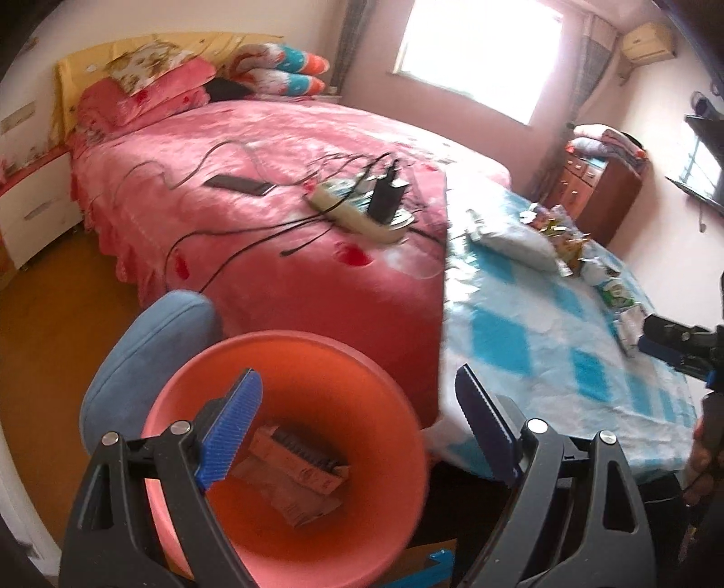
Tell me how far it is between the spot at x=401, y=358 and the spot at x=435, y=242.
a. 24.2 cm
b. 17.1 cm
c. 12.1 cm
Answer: a
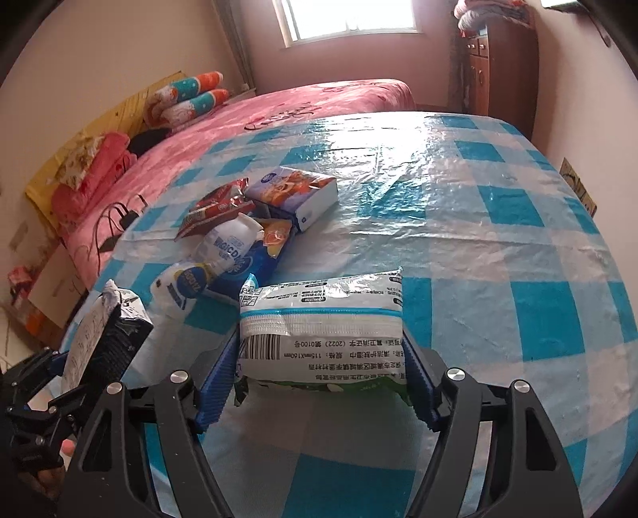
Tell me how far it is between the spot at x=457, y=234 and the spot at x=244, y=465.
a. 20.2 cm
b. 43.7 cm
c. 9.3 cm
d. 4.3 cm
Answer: a
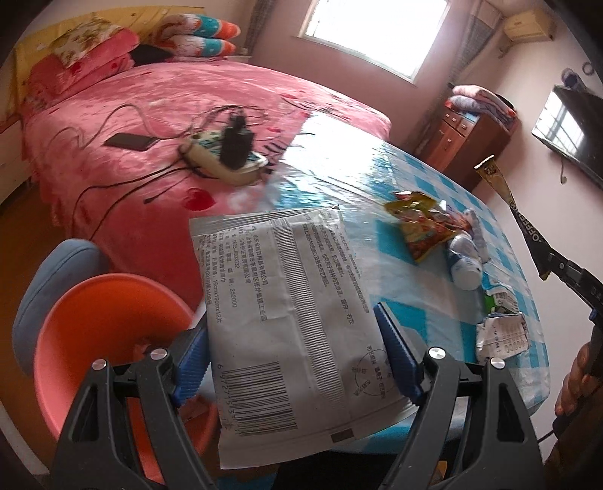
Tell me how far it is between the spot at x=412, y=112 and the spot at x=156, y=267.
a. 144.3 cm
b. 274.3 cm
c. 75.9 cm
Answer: b
